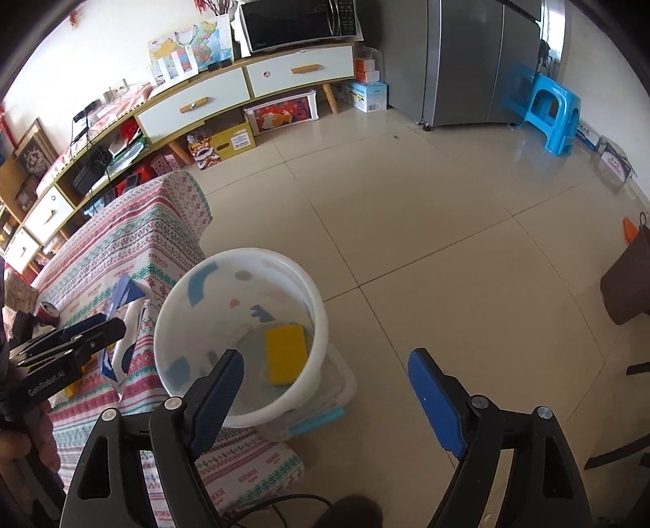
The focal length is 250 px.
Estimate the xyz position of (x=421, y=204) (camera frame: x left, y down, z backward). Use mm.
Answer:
(-283, -243, -682)

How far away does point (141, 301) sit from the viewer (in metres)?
0.160

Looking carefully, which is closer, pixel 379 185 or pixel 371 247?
pixel 371 247

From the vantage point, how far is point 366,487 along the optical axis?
0.368m

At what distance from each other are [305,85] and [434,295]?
1005mm

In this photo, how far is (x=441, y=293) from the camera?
54.5 cm

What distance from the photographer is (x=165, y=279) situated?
28.7 cm

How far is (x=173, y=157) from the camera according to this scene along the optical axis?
2.943 feet

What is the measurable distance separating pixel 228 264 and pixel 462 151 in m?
1.021

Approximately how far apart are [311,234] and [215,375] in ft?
1.962

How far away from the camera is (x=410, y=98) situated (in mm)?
854

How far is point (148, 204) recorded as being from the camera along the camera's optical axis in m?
0.337

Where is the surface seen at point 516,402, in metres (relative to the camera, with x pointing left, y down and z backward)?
(-0.429, 0.264, -0.400)

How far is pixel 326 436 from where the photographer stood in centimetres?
42.6

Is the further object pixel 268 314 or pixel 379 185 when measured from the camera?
pixel 379 185

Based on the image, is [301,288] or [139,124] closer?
[301,288]

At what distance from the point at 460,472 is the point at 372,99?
1350 mm
